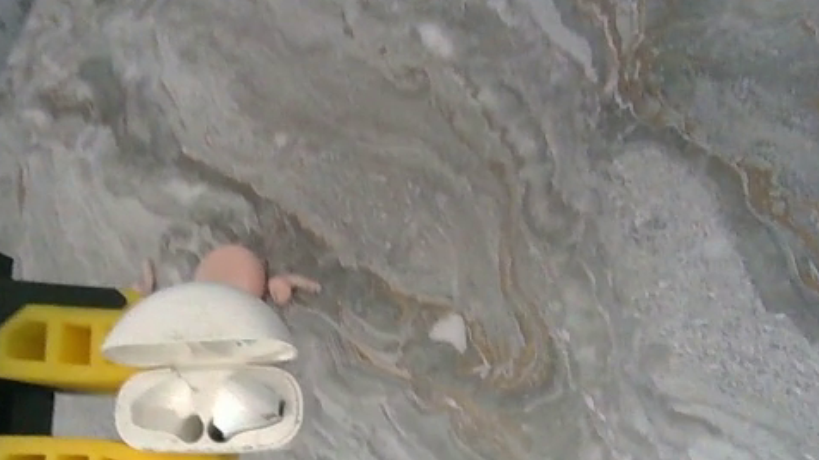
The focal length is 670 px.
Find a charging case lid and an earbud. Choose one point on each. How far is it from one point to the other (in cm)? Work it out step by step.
Charging case lid: pixel (193, 324), depth ~ 15.4 cm
Earbud: pixel (246, 407), depth ~ 15.8 cm
Offset in the image plane ~ 2.3 cm
Depth offset = 15.8 - 15.4 = 0.4 cm
Distance = sqrt(offset in the image plane**2 + depth offset**2) = sqrt(2.3**2 + 0.4**2) = 2.3 cm
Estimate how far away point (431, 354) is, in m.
0.354
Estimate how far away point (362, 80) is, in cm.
41.8
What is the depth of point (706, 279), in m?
0.297
